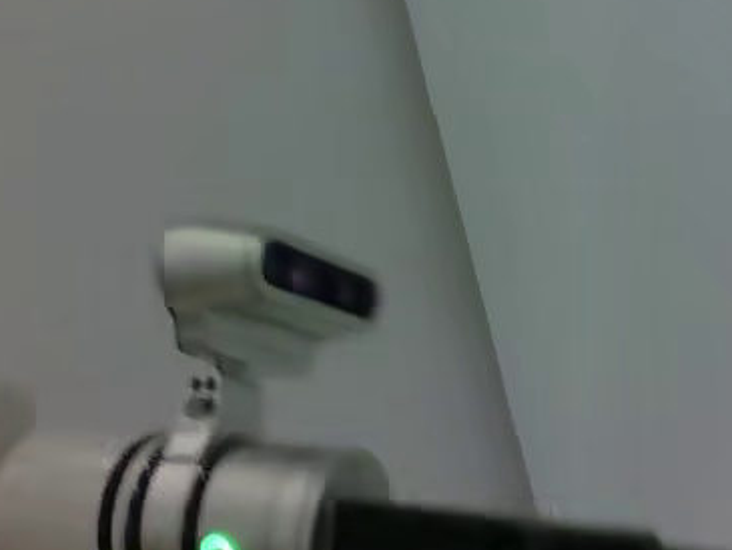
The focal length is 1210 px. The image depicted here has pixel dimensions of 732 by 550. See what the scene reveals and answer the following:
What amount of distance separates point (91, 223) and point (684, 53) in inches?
15.17

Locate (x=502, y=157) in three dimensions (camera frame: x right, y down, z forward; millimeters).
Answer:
(99, -85, 870)

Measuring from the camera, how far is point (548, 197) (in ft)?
2.732

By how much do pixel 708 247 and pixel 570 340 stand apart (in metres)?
0.177

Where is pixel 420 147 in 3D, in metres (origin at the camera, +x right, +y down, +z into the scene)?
(0.041, -0.097, 0.916)

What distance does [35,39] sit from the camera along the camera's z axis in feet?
2.547

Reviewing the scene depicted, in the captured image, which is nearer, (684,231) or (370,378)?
(684,231)

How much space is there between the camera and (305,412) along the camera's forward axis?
87.4cm

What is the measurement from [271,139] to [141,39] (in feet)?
0.367

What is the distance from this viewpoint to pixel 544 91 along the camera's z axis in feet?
2.642

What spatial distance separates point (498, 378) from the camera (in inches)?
37.42

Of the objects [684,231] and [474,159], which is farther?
[474,159]

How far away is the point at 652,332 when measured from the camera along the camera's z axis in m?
0.771

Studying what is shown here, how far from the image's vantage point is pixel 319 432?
2.882 ft

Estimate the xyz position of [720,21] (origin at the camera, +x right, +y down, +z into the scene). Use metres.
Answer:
(0.194, -0.139, 0.650)

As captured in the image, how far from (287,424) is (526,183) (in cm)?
23.9

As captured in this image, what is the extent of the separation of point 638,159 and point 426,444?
29.4cm

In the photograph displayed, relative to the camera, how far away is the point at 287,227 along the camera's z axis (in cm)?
86.0

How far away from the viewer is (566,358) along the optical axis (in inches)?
34.18

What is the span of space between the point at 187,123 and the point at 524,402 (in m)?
0.335

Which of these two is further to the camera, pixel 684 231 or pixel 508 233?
pixel 508 233
